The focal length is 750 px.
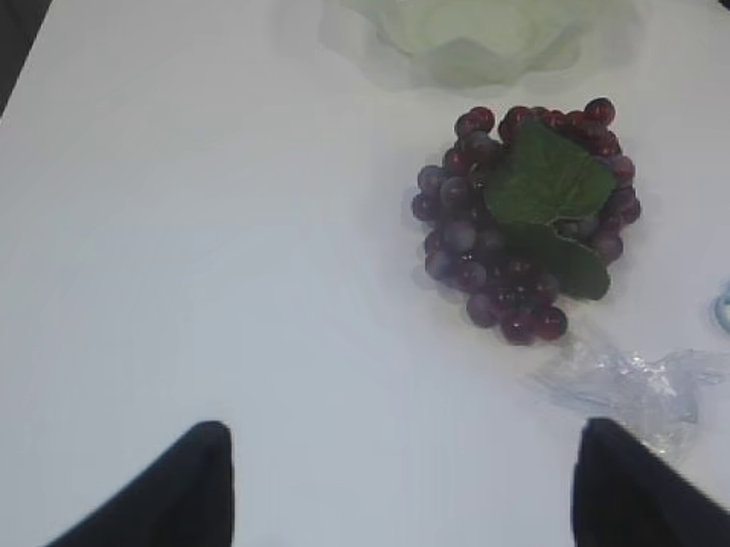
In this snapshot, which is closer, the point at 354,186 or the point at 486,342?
the point at 486,342

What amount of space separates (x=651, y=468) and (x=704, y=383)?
327 millimetres

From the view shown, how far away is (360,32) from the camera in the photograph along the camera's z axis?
599 millimetres

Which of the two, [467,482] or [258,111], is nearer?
[467,482]

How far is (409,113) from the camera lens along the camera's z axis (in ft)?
1.76

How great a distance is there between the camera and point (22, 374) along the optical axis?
41.8 centimetres

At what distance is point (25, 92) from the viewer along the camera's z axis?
1.875 feet

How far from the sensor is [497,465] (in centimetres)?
37.0

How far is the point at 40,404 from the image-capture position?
0.41 metres

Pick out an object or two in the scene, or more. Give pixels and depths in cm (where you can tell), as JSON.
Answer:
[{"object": "crumpled clear plastic sheet", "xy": [633, 387]}, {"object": "pale green wavy plate", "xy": [480, 2], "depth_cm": 60.7}]

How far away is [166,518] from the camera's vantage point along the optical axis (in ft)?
0.30

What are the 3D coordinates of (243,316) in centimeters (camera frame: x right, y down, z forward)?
(-7.0, 2.5, 43.4)

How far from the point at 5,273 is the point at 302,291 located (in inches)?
7.14

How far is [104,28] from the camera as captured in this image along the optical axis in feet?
2.03

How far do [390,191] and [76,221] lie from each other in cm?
20.2

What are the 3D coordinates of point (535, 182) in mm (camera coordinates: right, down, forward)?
(92, -49, 400)

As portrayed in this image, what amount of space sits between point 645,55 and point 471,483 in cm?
36.9
